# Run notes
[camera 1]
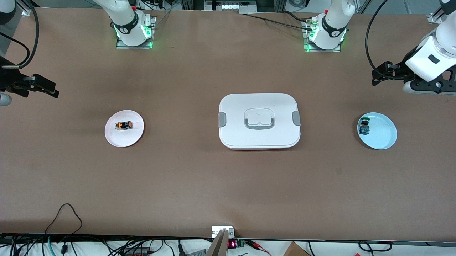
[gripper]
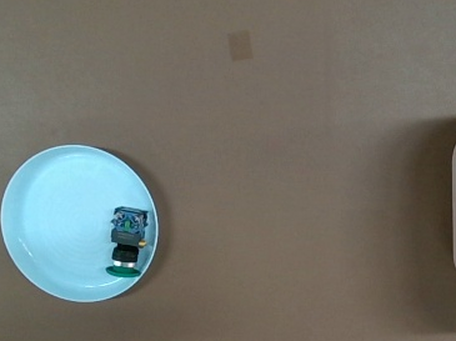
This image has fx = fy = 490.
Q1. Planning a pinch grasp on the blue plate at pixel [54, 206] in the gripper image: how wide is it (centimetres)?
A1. Approx. 18.7 centimeters

